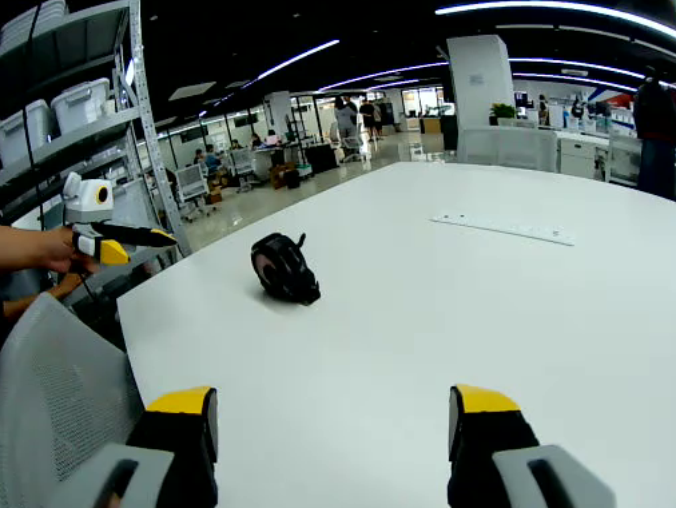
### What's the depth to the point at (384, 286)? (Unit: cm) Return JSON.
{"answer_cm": 37.4}

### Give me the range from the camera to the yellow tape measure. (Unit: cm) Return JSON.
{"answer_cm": null}

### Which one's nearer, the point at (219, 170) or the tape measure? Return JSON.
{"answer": "tape measure"}

